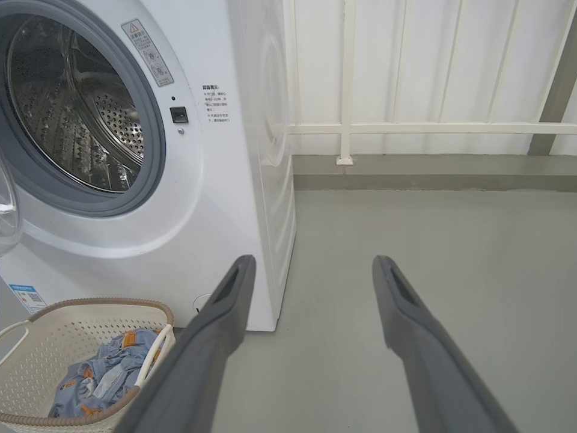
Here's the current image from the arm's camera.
Which is closer: the spot at (x=49, y=407), the spot at (x=333, y=180)?
=> The spot at (x=49, y=407).
Which is closer: the spot at (x=128, y=270), the spot at (x=465, y=35)?
=> The spot at (x=128, y=270).
Which is closer: the spot at (x=216, y=232), the spot at (x=574, y=183)?
=> The spot at (x=216, y=232).
